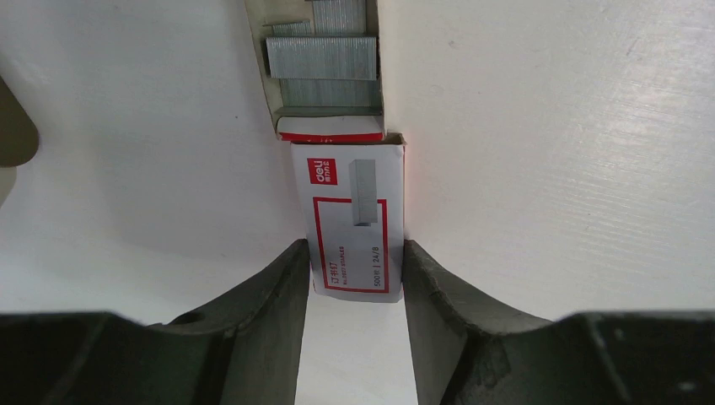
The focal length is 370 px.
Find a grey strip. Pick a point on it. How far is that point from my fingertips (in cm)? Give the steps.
Where the fingertips would meet: pixel (355, 248), depth ≈ 14.9 cm
Grey strip: pixel (334, 58), depth ≈ 11.2 cm
Ahead = object depth - fingertip depth = 11.2 - 14.9 = -3.7 cm
Right of the fingertips ≈ -0.6 cm
Down from the fingertips ≈ -6.2 cm
Distance = √(ahead² + right² + down²) = √((-3.7)² + (-0.6)² + (-6.2)²) = 7.2 cm
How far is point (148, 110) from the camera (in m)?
0.141
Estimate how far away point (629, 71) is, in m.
0.103
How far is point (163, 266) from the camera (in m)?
0.190
